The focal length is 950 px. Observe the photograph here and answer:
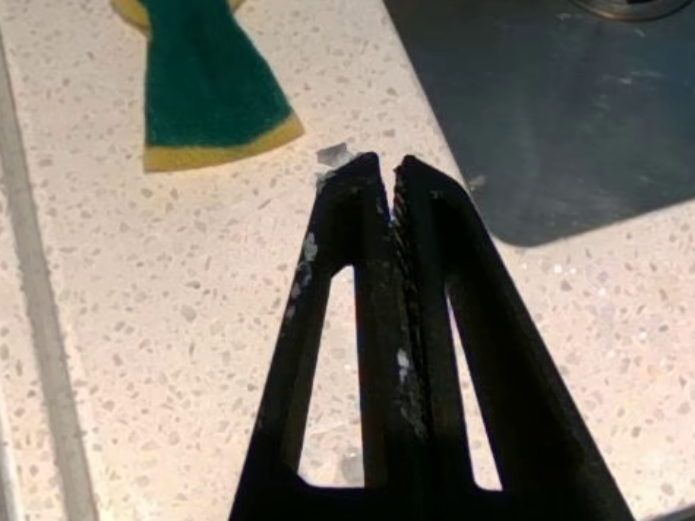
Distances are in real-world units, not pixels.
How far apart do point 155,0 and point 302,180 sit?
103mm

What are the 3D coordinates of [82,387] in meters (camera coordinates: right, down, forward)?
(-0.084, 0.040, 0.301)

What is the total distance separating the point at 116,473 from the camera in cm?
28.8

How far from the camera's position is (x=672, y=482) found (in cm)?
29.1

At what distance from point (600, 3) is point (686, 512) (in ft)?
1.519

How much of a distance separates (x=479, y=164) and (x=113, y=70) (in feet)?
0.986

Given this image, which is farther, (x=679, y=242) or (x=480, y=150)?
(x=480, y=150)

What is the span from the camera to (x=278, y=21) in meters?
0.370

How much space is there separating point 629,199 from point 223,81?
0.325 metres

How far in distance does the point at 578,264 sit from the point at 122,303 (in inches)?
6.07

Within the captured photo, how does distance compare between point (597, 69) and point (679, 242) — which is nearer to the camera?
point (679, 242)

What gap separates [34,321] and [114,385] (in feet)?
0.117

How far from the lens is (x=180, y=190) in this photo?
1.102ft

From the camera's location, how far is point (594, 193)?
59.3 centimetres

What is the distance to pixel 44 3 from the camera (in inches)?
14.64

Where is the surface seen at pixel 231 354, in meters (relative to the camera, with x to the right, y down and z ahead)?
(-0.037, 0.030, 0.305)

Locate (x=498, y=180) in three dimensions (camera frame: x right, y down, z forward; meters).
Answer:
(0.094, -0.051, 0.598)

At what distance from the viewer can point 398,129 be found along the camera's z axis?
346 millimetres

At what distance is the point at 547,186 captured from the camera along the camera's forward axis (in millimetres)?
595

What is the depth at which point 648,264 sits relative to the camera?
1.074 feet
